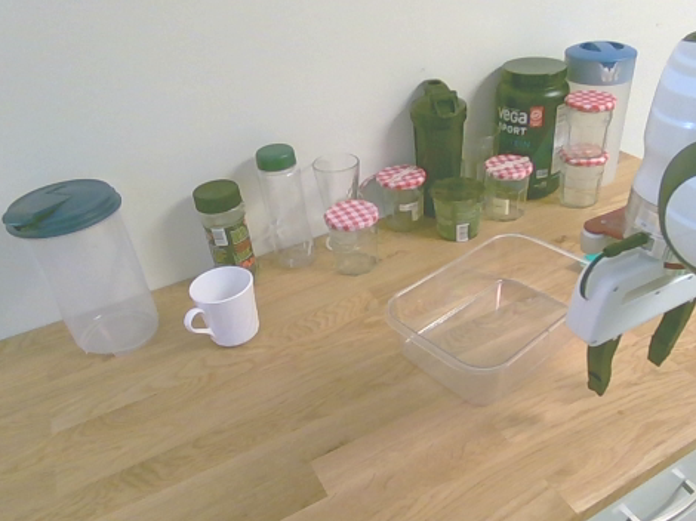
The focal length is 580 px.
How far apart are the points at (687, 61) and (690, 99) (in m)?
0.027
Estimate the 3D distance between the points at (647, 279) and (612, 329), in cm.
5.4
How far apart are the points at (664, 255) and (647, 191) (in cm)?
5.7
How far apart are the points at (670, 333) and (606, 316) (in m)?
0.150
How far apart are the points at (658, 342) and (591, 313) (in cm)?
17.7
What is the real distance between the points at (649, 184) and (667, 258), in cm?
6.5
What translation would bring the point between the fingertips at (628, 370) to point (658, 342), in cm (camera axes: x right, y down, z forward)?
3.4, -3.0, 0.3
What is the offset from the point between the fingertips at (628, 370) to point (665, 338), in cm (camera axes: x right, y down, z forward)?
3.6, -3.6, -0.8
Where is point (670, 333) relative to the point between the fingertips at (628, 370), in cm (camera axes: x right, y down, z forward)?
3.8, -4.1, -1.5
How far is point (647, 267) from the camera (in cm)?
50.1
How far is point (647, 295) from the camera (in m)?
0.526
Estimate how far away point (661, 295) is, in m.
0.538
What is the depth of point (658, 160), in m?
0.464
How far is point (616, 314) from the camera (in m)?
0.518
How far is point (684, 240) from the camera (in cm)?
37.1
